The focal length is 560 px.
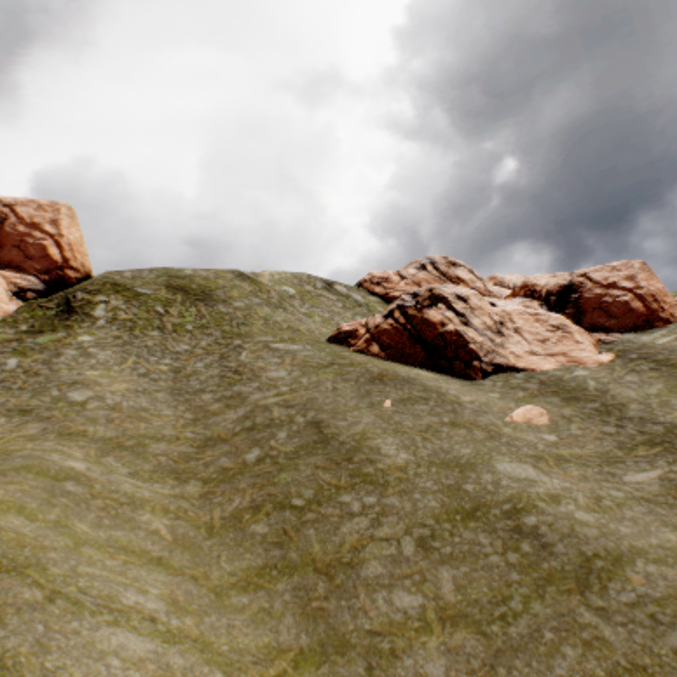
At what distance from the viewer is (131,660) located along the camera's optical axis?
12.2 m

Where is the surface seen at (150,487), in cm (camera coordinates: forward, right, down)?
(2172, -682, 548)

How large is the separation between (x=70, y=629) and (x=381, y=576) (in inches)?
312

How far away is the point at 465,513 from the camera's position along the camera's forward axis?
60.6 ft

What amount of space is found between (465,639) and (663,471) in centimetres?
1218

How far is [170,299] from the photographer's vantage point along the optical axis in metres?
45.4

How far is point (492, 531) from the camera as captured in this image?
57.6ft

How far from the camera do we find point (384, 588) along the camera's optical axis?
1595cm

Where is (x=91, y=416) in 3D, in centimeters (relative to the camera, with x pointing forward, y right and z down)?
(2747, -1136, 357)

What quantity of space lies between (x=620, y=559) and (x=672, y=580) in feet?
4.53

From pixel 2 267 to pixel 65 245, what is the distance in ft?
16.2

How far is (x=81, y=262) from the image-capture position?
50464 millimetres

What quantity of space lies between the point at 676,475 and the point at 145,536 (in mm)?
19137

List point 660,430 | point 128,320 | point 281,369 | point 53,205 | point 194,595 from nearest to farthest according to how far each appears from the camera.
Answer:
point 194,595
point 660,430
point 281,369
point 128,320
point 53,205

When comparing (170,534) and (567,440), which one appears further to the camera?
(567,440)

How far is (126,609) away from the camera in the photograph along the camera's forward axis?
13.8m

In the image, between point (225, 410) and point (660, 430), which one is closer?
point (660, 430)

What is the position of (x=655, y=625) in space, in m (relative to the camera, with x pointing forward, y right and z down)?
(13.65, 7.96, 7.17)

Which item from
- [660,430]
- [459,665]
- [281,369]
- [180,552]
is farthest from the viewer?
[281,369]

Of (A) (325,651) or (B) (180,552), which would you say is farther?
(B) (180,552)

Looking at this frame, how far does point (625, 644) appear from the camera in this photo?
43.6ft

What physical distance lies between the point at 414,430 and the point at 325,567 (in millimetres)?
8963

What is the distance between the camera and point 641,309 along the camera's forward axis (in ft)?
123
